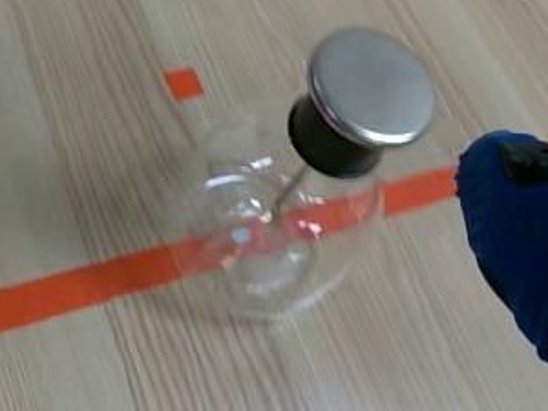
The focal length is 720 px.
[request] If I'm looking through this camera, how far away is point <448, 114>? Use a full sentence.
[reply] From where the picture was taken, point <448, 114> is about 47.5 centimeters away.
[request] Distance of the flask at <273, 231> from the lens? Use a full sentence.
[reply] The flask at <273, 231> is at a depth of 39.1 centimeters.
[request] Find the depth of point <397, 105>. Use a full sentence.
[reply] The distance from the camera to point <397, 105> is 25.2 centimeters.
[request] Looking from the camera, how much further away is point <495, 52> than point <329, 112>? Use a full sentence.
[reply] The distance from the camera to point <495, 52> exceeds that to point <329, 112> by 27.5 centimeters.
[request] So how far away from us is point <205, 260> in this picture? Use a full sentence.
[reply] Point <205, 260> has a depth from the camera of 37.1 centimeters.
